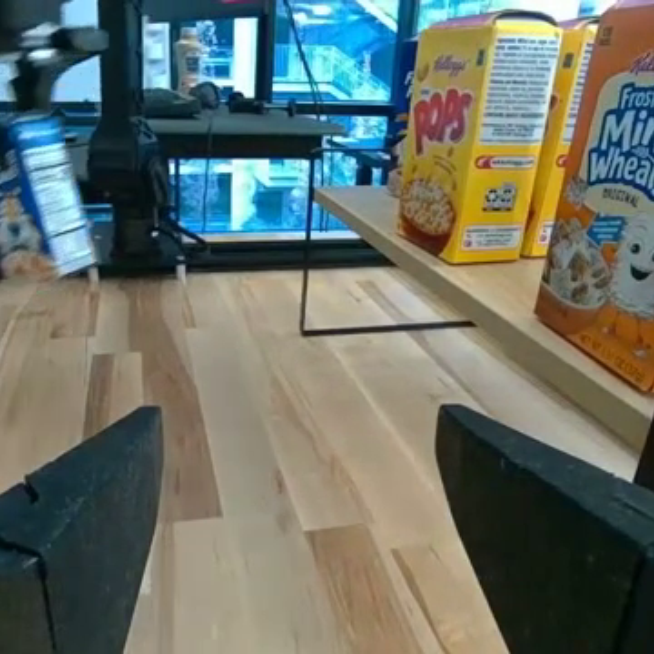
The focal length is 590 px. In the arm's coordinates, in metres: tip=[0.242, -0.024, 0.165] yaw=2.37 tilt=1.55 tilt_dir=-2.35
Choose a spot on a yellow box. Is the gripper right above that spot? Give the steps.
Yellow box: at (487, 55)
Where the gripper would land: below the picture
Offset right in the picture: about 0.101 m
Offset up in the picture: about 0.216 m
Picture right, in the arm's axes = (cos(yaw), sin(yaw)) = (cos(2.37), sin(2.37)) = (-0.717, 0.697)
Picture up, in the arm's axes = (-sin(yaw), cos(yaw)) = (-0.697, -0.717)
Move = offset right * picture right + offset up * picture up = 0.101 * (-0.717, 0.697) + 0.216 * (-0.697, -0.717) = (-0.223, -0.084) m
Goal = tip + move = (0.242, -0.024) + (-0.223, -0.084) = (0.019, -0.108) m
Distance to move = sqrt((-0.223)^2 + (-0.084)^2) = 0.238 m
Lined up (within 0.02 m)? 0.238 >= 0.02, so no
